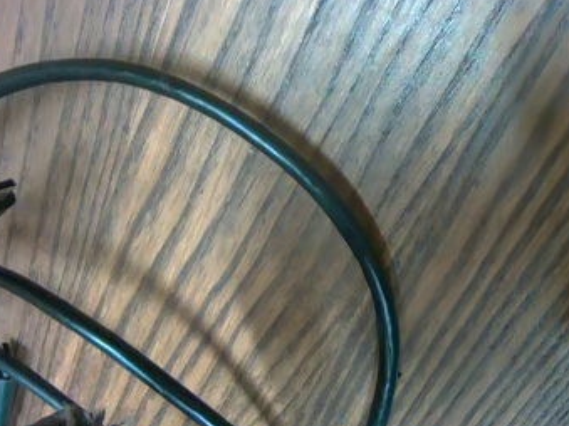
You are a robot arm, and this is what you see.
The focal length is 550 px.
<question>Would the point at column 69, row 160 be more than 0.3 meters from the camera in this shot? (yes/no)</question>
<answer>no</answer>
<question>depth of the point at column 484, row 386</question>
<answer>approximately 0.124 meters</answer>
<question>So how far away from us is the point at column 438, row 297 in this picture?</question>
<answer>approximately 0.122 meters</answer>
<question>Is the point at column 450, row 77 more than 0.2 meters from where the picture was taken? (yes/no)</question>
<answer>no</answer>
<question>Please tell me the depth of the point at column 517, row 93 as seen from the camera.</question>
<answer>approximately 0.104 meters</answer>
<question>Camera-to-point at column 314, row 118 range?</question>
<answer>approximately 0.124 meters</answer>
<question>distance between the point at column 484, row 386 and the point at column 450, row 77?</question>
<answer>approximately 0.073 meters</answer>
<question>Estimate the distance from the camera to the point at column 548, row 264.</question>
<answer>approximately 0.110 meters</answer>
